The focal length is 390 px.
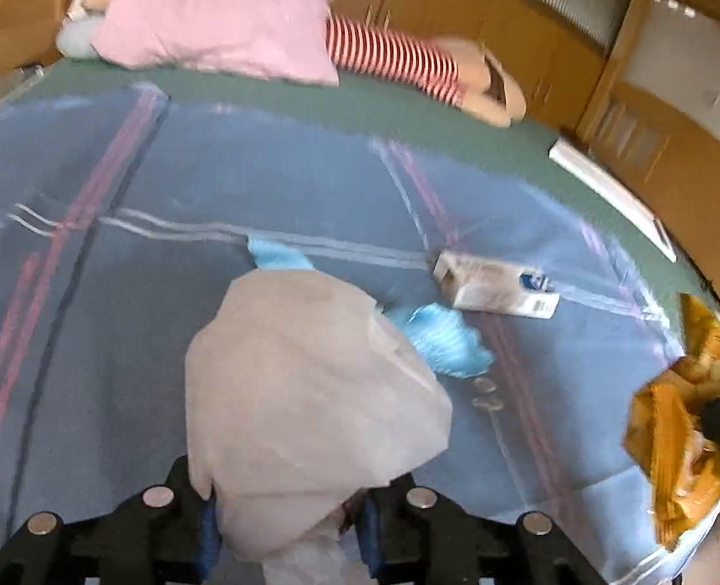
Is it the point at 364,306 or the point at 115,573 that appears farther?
the point at 364,306

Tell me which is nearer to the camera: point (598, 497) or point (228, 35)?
point (598, 497)

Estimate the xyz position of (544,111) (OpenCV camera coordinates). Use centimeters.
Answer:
(84.3, -80.0, 146.5)

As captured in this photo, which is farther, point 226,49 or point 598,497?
point 226,49

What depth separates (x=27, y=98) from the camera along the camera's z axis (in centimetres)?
38.1

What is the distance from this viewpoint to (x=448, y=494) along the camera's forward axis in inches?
7.72

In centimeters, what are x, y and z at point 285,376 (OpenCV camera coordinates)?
(-1.6, 1.8, 8.1)

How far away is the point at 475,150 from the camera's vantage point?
69.2cm

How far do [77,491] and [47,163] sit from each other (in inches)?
12.65

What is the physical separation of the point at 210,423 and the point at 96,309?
0.17 meters

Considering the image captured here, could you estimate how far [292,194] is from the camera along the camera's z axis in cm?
35.6

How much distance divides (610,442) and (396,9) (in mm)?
1362

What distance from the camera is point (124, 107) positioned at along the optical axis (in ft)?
1.26

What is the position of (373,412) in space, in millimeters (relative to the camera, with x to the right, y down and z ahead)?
(3, 26, 84)

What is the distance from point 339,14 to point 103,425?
135.5 cm

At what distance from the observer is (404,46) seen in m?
0.90

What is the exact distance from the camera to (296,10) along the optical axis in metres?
0.70

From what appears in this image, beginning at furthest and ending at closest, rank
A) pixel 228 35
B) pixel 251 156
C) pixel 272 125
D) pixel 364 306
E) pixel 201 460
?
pixel 228 35
pixel 272 125
pixel 251 156
pixel 364 306
pixel 201 460

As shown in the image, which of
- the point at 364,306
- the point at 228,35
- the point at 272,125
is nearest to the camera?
the point at 364,306

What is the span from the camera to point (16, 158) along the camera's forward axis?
0.27m

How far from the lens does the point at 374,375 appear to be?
88mm

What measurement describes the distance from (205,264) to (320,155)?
24.0 centimetres

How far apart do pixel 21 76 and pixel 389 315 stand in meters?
0.79
